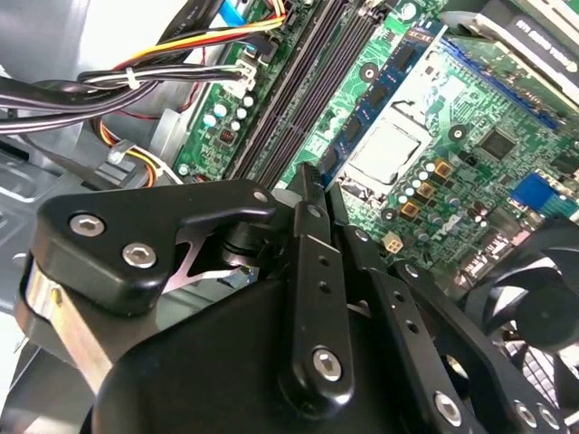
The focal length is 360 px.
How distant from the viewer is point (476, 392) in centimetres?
9.0

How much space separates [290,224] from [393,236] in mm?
178

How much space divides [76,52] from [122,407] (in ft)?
0.82

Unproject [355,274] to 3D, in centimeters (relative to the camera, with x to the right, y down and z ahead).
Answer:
(2.0, 1.8, 10.9)

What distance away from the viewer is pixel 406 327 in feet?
0.28

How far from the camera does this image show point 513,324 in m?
0.21

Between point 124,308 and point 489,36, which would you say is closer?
point 124,308

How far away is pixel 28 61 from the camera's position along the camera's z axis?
9.16 inches

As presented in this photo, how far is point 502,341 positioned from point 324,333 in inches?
7.97

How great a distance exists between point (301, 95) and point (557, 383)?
212 millimetres

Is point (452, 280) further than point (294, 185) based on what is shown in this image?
Yes

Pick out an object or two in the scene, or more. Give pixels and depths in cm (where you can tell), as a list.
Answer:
- thin green-blue ram [384, 86]
- CPU socket [384, 150]: 24.0 cm
- black fan [534, 306]: 20.2 cm

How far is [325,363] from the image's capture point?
6.6 centimetres

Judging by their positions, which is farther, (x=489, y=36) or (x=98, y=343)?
(x=489, y=36)

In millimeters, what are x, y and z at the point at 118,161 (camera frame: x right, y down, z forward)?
(-103, -32, 215)

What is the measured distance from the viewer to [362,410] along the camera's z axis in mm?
68

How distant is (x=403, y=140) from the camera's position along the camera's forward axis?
237 millimetres

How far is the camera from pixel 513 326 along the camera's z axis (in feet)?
0.71
